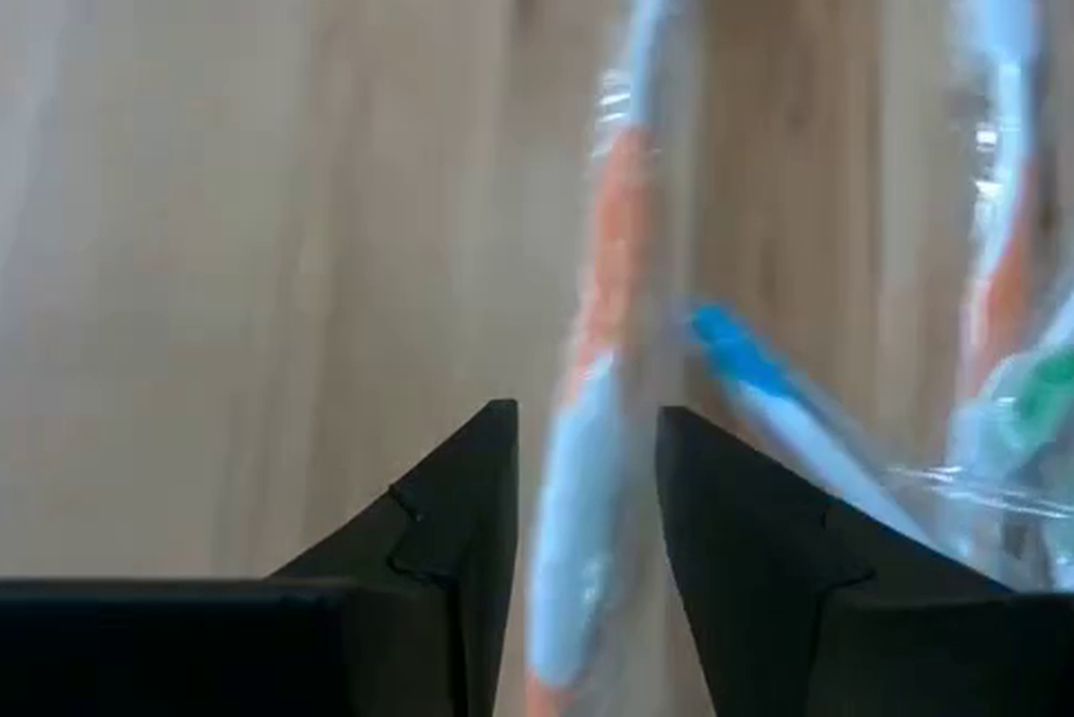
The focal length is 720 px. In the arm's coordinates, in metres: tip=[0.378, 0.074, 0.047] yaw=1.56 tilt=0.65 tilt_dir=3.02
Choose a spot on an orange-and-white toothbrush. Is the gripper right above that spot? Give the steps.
Orange-and-white toothbrush: pixel (595, 340)
Where the gripper would land: (569, 467)
Offset right in the picture ≈ 0.006 m
Offset up in the picture ≈ 0.026 m
Picture right, in the arm's axes = (cos(yaw), sin(yaw)) = (cos(1.56), sin(1.56)) = (0.011, 1.000)
Picture up, in the arm's axes = (-sin(yaw), cos(yaw)) = (-1.000, 0.011)
Move = offset right × picture right + offset up × picture up = 0.006 × (0.011, 1.000) + 0.026 × (-1.000, 0.011) = (-0.026, 0.006) m
New position = tip + move = (0.378, 0.074) + (-0.026, 0.006) = (0.352, 0.080) m
Length of the move = √((-0.026)² + 0.006²) = 0.027 m
Lined up (within 0.02 m)? 0.027 ≥ 0.02, so no
